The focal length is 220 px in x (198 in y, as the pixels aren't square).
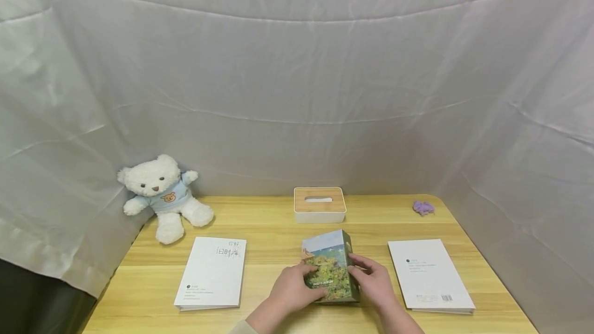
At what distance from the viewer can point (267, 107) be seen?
0.535 m

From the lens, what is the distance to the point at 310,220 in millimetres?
721

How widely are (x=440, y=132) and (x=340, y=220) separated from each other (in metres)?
0.406

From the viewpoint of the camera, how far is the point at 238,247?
628 millimetres

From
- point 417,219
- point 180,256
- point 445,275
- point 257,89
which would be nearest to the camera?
point 257,89

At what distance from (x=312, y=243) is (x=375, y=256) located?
184mm

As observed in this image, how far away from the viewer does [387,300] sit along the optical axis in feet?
1.429

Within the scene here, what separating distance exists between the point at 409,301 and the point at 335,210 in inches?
11.96

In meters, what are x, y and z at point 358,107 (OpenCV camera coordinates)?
(0.148, -0.159, 0.535)

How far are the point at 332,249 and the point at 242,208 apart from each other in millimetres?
356

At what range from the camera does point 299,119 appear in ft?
1.832

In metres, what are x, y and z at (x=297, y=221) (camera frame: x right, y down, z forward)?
(0.002, 0.196, 0.725)

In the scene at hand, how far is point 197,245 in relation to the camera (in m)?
0.602

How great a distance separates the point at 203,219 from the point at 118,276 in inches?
9.73

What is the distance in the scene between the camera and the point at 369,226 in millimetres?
718

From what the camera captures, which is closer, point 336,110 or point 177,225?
point 336,110

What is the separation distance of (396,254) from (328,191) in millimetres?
285

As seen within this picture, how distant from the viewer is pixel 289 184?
30.54 inches

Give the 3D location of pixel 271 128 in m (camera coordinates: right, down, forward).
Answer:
(-0.067, -0.111, 0.581)

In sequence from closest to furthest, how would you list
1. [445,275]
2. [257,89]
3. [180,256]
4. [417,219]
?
[257,89]
[445,275]
[180,256]
[417,219]

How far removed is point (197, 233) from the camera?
0.691 meters

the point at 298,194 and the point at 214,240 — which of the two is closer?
the point at 214,240
